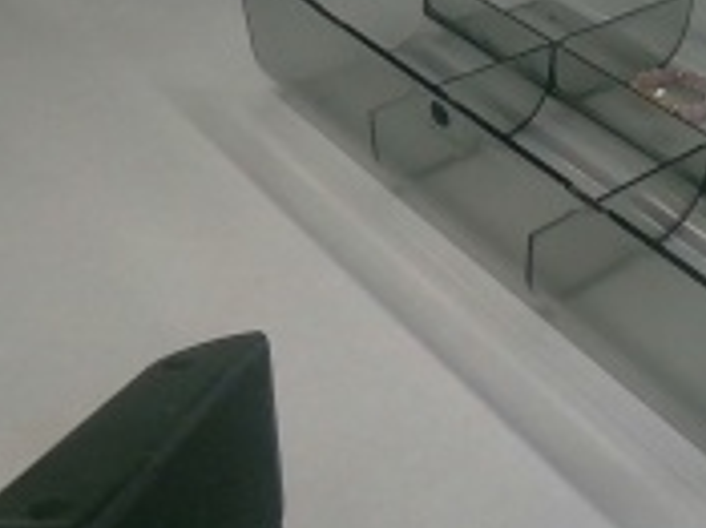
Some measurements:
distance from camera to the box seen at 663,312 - 15.4 cm
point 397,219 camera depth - 22.9 cm
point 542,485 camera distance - 16.6 cm
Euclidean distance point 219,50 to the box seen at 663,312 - 18.8 cm
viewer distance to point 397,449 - 17.5 cm
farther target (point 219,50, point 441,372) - point 219,50
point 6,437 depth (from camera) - 18.6 cm
